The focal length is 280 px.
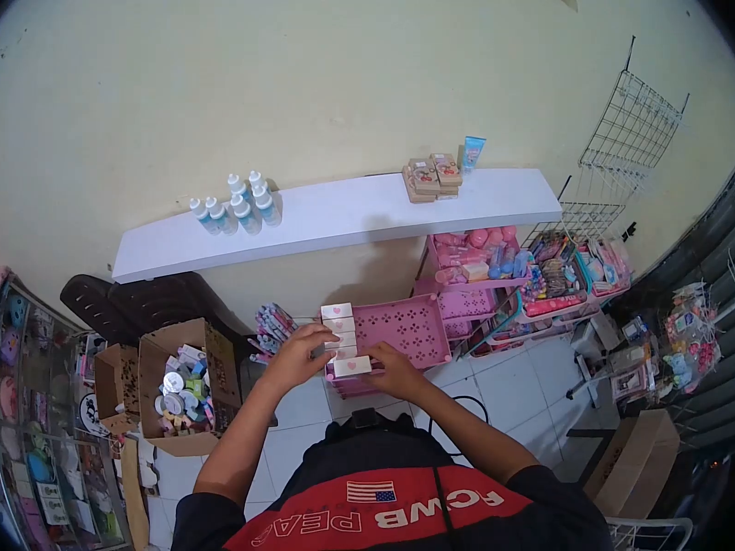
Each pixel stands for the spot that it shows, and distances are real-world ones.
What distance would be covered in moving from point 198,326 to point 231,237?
0.626 meters

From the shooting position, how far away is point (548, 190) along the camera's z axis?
2.024 ft

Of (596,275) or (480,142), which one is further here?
(596,275)

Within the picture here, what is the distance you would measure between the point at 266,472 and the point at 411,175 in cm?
142.5

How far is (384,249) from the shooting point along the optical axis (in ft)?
2.931

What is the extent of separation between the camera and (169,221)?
1.858ft

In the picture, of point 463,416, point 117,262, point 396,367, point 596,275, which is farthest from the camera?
point 596,275

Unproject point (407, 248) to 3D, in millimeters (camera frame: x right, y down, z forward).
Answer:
(126, -85, 893)

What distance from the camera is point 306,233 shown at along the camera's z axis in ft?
1.831

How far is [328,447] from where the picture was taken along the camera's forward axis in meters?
0.480

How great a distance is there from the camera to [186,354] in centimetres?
89.6

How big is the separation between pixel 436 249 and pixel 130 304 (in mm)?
1158

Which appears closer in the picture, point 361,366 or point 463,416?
point 463,416

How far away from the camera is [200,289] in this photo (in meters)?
0.900

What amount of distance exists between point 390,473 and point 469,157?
0.587 meters

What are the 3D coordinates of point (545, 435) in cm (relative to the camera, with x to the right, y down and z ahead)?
(103.8, 92.4, 119.7)

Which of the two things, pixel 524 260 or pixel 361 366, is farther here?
pixel 524 260

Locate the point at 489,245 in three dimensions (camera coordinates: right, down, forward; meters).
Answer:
(0.346, -0.084, 0.747)

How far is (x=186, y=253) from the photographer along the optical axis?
1.758 feet

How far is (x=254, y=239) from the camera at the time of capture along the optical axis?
55.6cm

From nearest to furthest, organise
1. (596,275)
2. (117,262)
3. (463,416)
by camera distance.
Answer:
(463,416), (117,262), (596,275)

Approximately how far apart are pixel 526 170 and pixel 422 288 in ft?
1.838

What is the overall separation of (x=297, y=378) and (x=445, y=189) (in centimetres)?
45.8
